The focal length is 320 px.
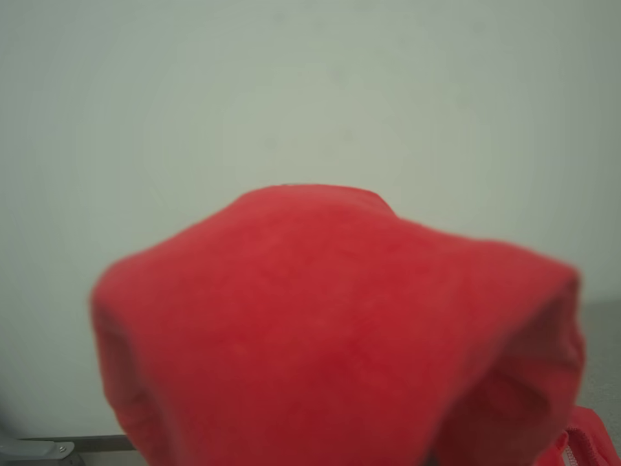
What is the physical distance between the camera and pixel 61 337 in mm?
737

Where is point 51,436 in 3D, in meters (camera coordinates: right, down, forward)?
(-0.654, 0.510, 0.768)

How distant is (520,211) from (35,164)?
2.880 ft

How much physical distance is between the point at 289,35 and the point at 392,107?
18.4 cm

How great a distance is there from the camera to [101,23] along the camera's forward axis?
1.665ft

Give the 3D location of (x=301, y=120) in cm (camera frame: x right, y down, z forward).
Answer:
(-1.2, -18.1, 52.2)

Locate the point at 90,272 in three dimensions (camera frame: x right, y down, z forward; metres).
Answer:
(-0.452, 0.082, 0.671)

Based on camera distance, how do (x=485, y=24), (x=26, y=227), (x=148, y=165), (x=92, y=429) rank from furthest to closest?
1. (x=92, y=429)
2. (x=26, y=227)
3. (x=148, y=165)
4. (x=485, y=24)

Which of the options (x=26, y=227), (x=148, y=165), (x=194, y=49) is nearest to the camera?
(x=194, y=49)

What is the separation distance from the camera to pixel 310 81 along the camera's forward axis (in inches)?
19.64

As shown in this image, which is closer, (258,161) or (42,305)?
(258,161)

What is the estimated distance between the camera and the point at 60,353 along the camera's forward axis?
75.4 cm

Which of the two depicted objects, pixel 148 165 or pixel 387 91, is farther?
pixel 148 165

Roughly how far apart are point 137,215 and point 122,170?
82mm

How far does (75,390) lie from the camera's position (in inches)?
31.07

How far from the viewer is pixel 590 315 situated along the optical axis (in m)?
0.48

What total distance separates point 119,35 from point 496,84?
0.58m

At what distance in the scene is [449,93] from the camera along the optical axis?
47.6 centimetres

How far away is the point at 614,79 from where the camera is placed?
16.94 inches

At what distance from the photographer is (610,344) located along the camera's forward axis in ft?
1.30

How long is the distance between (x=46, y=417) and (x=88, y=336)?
0.34 meters

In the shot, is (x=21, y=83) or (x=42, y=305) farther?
(x=42, y=305)

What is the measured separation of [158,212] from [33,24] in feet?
1.11
